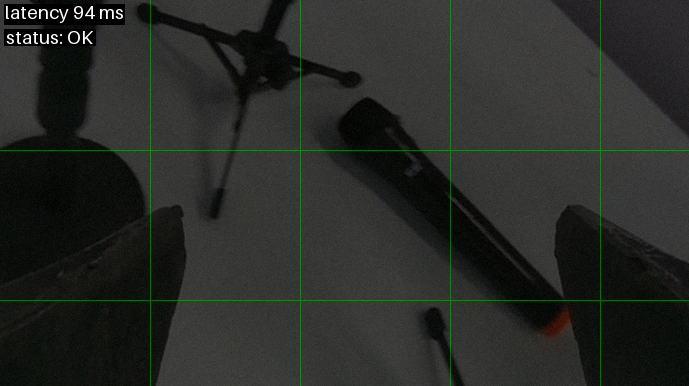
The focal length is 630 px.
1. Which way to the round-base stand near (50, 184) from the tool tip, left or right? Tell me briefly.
From what I can see, left.
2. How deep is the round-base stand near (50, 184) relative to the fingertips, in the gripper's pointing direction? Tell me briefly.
That'd be 136 millimetres.
